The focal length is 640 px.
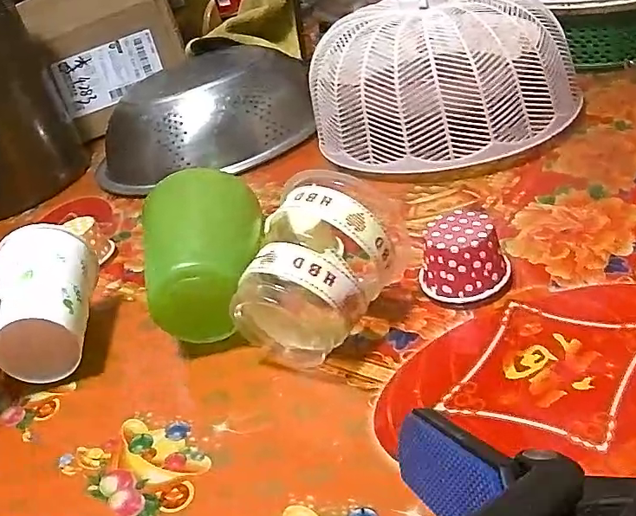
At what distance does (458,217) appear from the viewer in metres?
0.339

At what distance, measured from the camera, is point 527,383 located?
27.6cm

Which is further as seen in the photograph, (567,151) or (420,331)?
(567,151)

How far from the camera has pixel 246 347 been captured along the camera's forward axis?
1.137 feet

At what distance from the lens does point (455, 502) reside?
0.364ft

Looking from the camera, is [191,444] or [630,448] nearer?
[630,448]

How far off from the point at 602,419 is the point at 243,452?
0.159m

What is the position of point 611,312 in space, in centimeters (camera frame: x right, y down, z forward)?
(14.7, 2.6, 29.7)

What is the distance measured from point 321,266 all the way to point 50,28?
57.1 centimetres

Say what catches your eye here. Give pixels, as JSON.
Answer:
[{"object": "clear taped cup", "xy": [316, 271]}]

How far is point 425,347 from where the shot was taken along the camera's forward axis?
31.4 cm

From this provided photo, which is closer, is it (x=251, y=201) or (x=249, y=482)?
(x=249, y=482)

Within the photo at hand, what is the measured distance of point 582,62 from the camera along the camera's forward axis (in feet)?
1.791

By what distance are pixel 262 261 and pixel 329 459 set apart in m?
0.096

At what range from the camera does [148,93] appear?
1.995 ft

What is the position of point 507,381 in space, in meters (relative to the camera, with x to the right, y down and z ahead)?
(0.087, 0.055, 0.281)

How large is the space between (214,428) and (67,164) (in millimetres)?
453

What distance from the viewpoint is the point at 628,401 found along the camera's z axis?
0.823 ft
